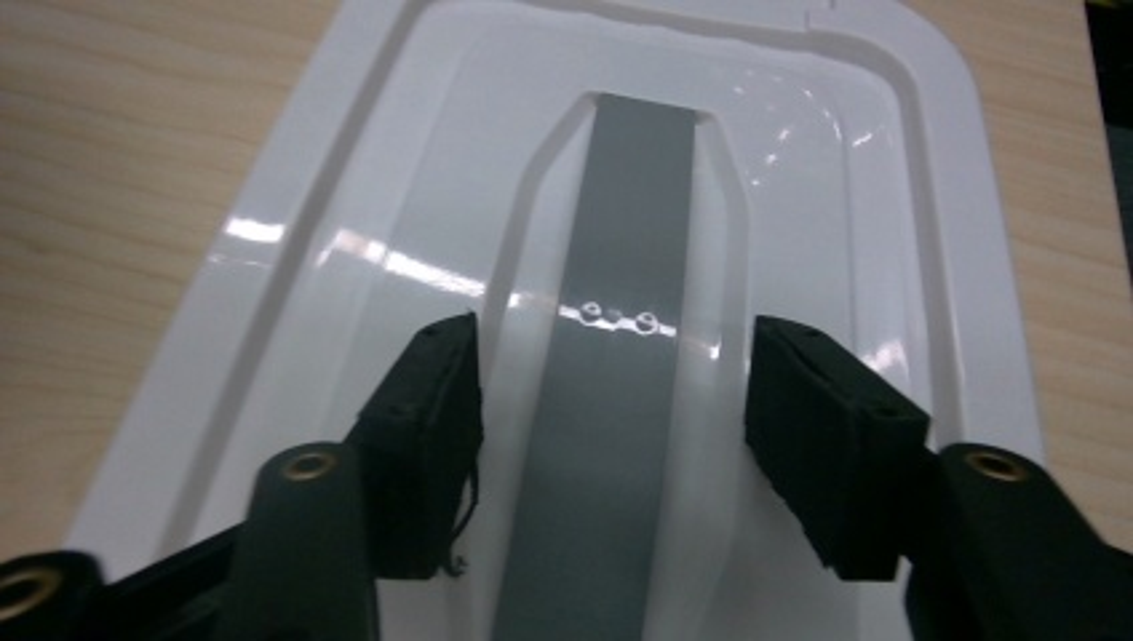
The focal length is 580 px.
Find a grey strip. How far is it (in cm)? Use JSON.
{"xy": [581, 556], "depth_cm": 9.2}
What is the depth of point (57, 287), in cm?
12.7
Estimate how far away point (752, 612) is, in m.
0.089
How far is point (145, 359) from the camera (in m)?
0.121
